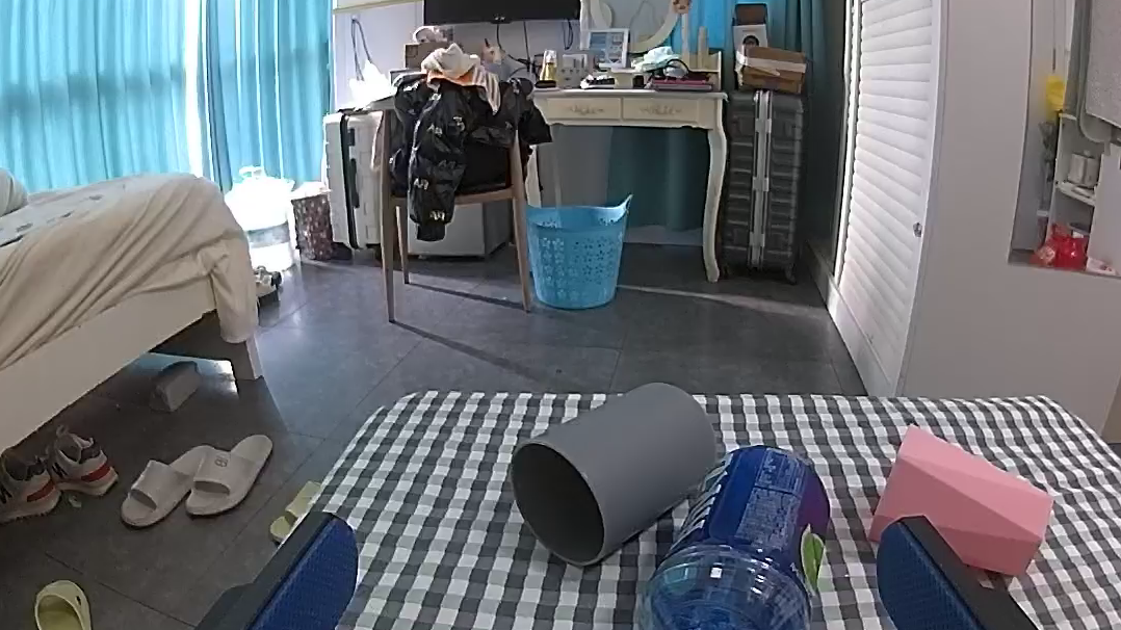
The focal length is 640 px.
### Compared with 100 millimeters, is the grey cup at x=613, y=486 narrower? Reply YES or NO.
YES

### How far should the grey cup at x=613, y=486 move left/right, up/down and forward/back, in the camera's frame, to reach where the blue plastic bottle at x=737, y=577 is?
right by 48 millimeters; down by 21 millimeters; back by 70 millimeters

